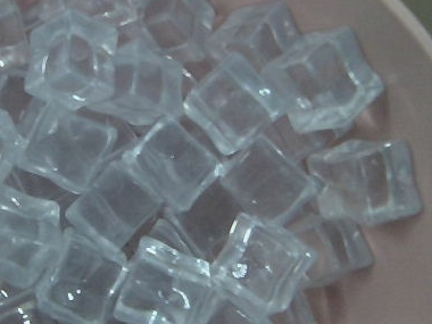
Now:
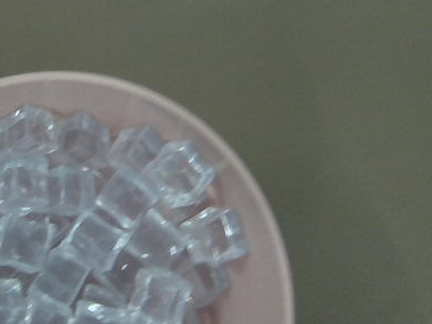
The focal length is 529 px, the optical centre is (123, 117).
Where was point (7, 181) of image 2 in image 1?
[55, 52]
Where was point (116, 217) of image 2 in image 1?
[210, 135]
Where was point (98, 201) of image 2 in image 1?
[186, 105]
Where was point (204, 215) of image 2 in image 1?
[345, 149]
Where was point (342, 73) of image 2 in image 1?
out of view
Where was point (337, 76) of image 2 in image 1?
out of view
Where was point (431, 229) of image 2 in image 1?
out of view
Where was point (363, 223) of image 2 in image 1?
out of view
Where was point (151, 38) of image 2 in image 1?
out of view
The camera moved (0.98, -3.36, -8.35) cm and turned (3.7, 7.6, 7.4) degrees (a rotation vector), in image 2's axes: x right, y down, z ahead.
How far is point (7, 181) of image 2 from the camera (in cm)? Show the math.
Same point in image 1: (55, 52)
Lens distortion: small
Without the rotation = (55, 52) rotated by (-3.7, -7.6, -7.4) degrees = (-23, 99)
Disparity in y = 99 - 181 = -82 px
Pixels from centre = 99 - 117 = -18 px
Depth = (focal length · move down - pixels from centre · move ahead) / disparity = (529 · (-3.36) - (-18) · (-8.35)) / (-82) = (-1777.44 - 150.3) / (-82) = -1927.74 / (-82) = 23.5 cm
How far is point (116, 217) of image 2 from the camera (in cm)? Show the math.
Same point in image 1: (210, 135)
Lens distortion: small
Without the rotation = (210, 135) rotated by (-3.7, -7.6, -7.4) degrees = (143, 162)
Disparity in y = 162 - 217 = -55 px
Pixels from centre = 162 - 117 = 45 px
Depth = (focal length · move down - pixels from centre · move ahead) / disparity = (529 · (-3.36) - 45 · (-8.35)) / (-55) = (-1777.44 - (-375.75)) / (-55) = -1401.69 / (-55) = 25.5 cm
